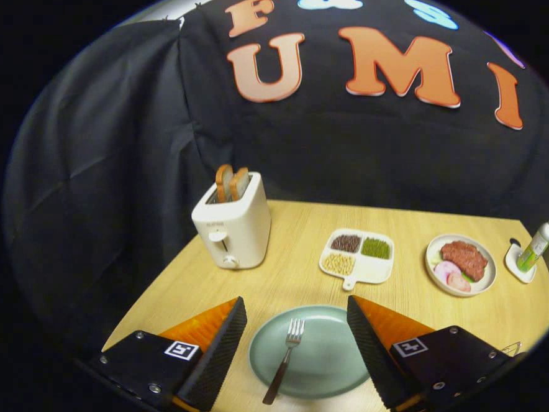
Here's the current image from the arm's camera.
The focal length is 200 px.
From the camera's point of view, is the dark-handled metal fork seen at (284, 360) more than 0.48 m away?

No

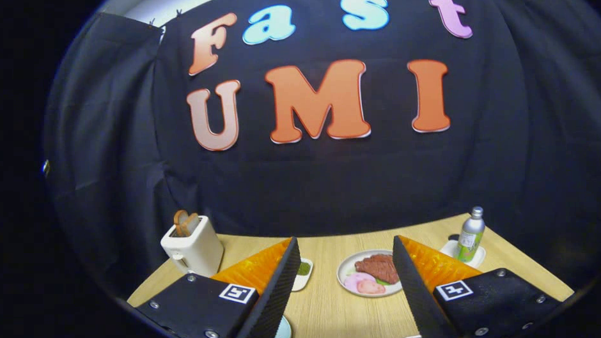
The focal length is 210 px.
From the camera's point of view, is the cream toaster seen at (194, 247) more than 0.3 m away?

Yes

